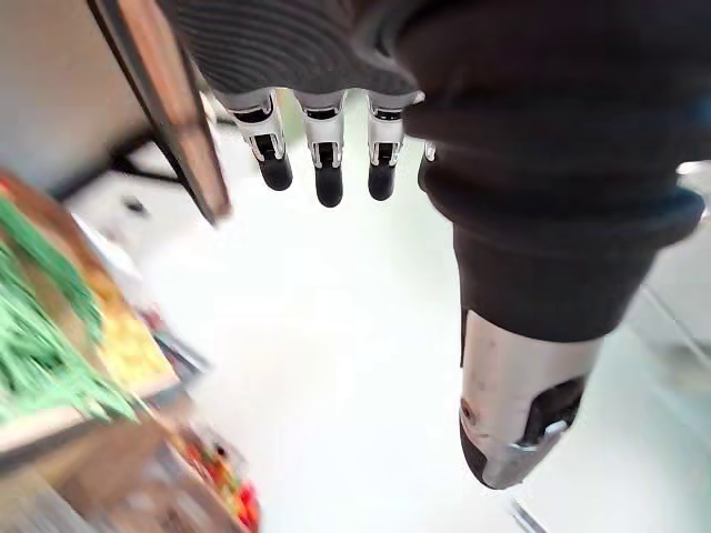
Find which of the point at (x=488, y=324) and the point at (x=614, y=230) lies farther from the camera.

the point at (x=488, y=324)

distance from camera to the point at (x=398, y=56) (cm)? A rough figure will do.

about 6 cm

The point at (x=459, y=82) closer than the point at (x=561, y=416)? Write 1 for yes and 0 for no.

1

what depth is the point at (x=591, y=93) at
In cm, please. A rough figure will do.

about 5 cm

What is the depth value of the point at (x=511, y=152) (cm)? A rough figure will do.

about 5 cm

